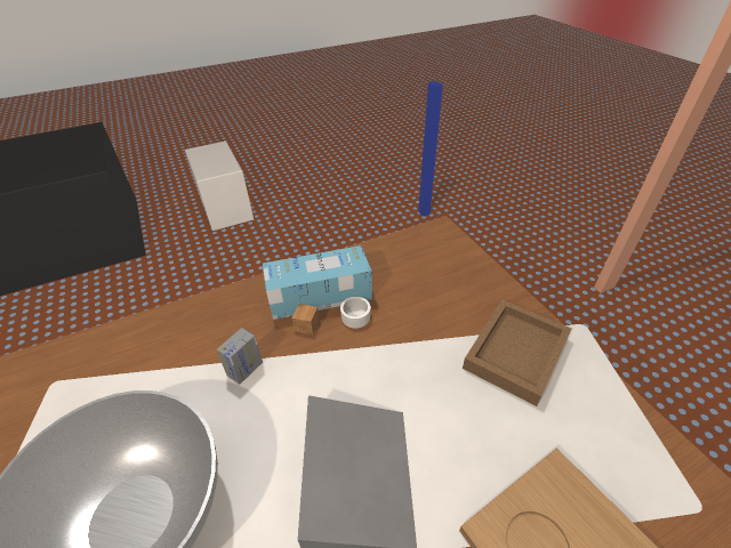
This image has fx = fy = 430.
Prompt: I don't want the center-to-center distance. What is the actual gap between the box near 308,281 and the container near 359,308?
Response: about 0.5 cm

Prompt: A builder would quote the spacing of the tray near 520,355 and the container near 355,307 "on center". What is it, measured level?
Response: about 19.8 cm

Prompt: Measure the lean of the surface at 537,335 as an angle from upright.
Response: about 90°

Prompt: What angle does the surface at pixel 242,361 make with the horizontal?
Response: about 90°

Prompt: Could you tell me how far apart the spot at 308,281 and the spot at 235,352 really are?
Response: about 12.3 cm

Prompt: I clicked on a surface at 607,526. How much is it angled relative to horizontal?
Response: about 0°

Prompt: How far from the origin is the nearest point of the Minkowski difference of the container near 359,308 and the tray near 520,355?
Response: about 12.7 cm

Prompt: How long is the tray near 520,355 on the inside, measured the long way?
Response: about 9.2 cm

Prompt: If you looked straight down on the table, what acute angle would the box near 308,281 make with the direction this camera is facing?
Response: about 76°

